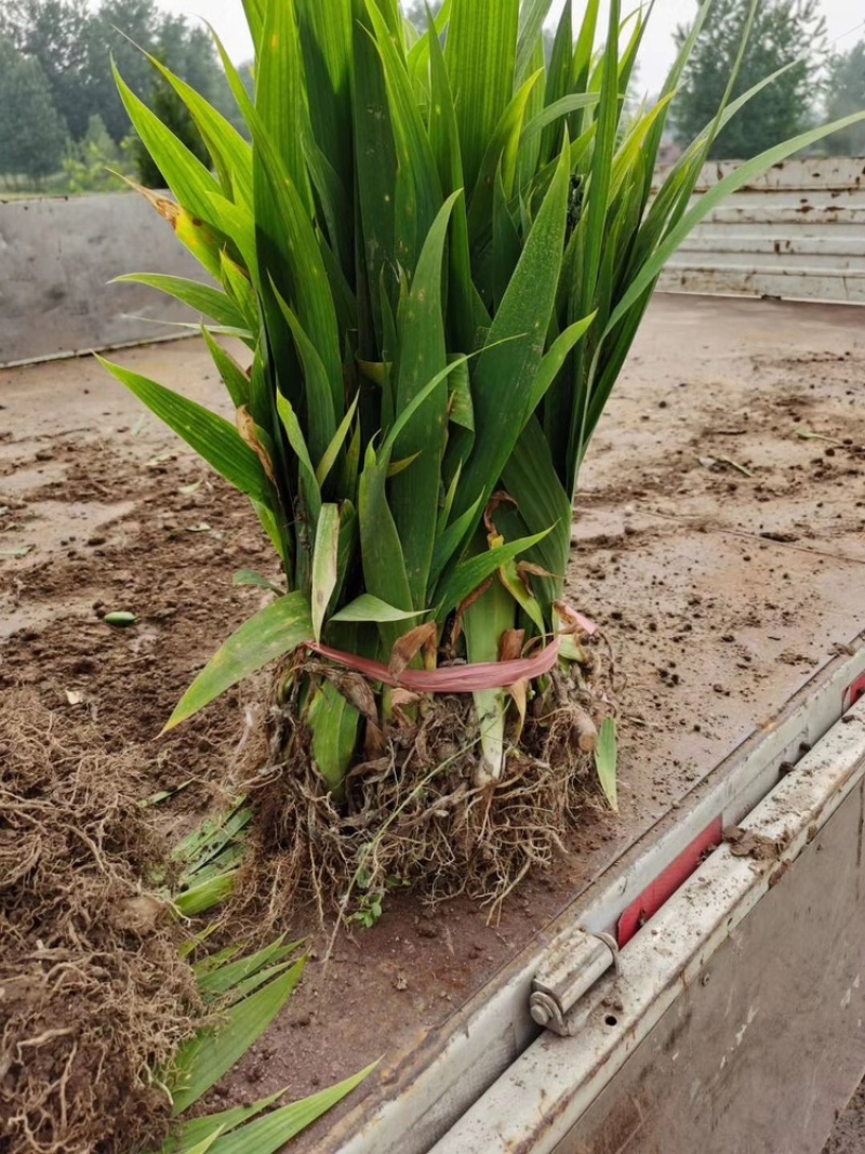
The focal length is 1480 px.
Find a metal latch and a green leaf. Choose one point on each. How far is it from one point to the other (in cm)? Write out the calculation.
Metal latch: at (570, 976), depth: about 121.8 cm
Green leaf: at (425, 418), depth: about 120.6 cm
Gap across the image: about 47.4 cm
Depth gap = 121.8 - 120.6 = 1.2 cm
Total distance = sqrt(gap across the image^2 + depth gap^2) = sqrt(47.4^2 + 1.2^2) = 47.4 cm
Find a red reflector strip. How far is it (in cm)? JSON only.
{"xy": [668, 881], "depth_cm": 139.7}
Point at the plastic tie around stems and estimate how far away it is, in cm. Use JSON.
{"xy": [448, 673], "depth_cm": 126.9}
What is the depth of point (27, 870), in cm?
112.2
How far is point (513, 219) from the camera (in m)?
1.231
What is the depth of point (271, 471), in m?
1.271
